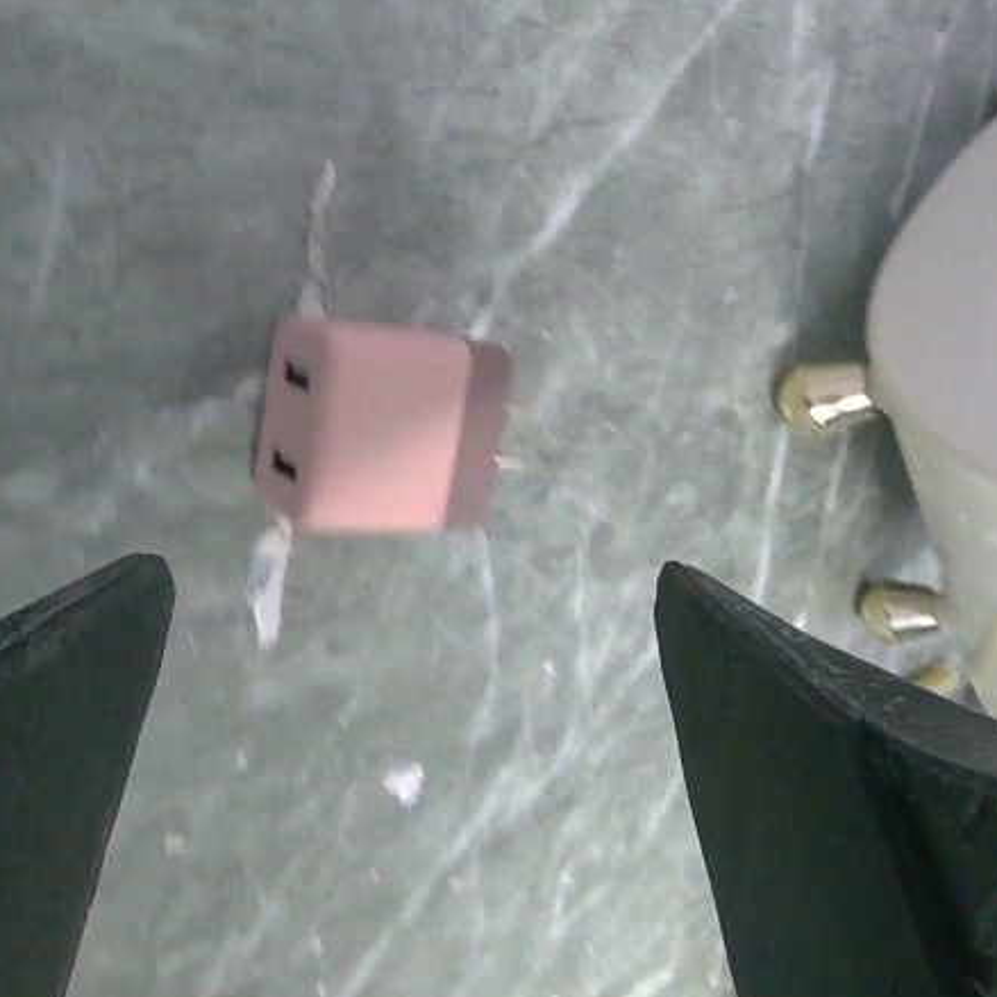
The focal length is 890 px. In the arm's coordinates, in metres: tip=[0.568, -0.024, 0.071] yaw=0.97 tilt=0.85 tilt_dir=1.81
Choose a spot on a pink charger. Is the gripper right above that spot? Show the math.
Pink charger: at (384, 416)
Going straight down, the gripper lands at: (354, 533)
Offset right in the picture: about 0.007 m
Offset up in the picture: about 0.022 m
Picture right, in the arm's axes = (cos(yaw), sin(yaw)) = (cos(0.97), sin(0.97)) = (0.565, 0.825)
Picture up, in the arm's axes = (-sin(yaw), cos(yaw)) = (-0.825, 0.565)
Move = offset right * picture right + offset up * picture up = 0.007 * (0.565, 0.825) + 0.022 * (-0.825, 0.565) = (-0.014, 0.018) m
Target = tip + move = (0.568, -0.024) + (-0.014, 0.018) = (0.554, -0.006) m
Distance to move = sqrt((-0.014)^2 + 0.018^2) = 0.023 m
Lined up (within 0.02 m)? 0.023 >= 0.02, so no
